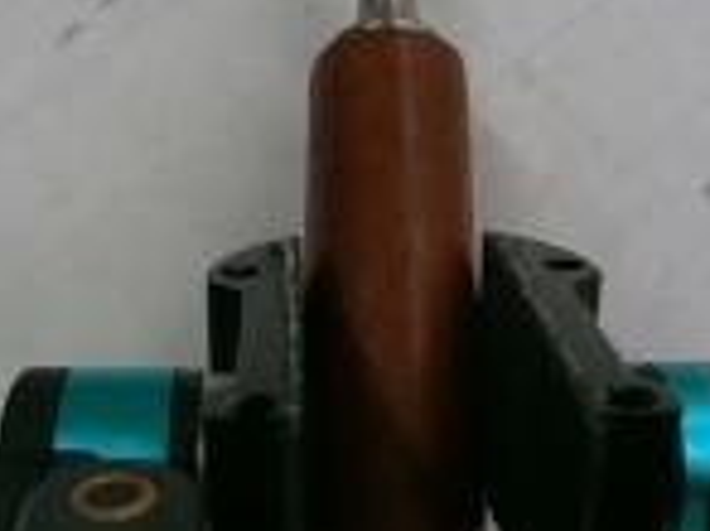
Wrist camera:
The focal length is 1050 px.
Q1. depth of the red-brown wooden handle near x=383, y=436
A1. I'd estimate 8 cm.

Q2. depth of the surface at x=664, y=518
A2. I'd estimate 7 cm.

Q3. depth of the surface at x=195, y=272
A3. I'd estimate 13 cm.

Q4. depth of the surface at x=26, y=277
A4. I'd estimate 13 cm.

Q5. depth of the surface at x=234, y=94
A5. I'd estimate 14 cm.

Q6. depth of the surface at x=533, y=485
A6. I'd estimate 8 cm.

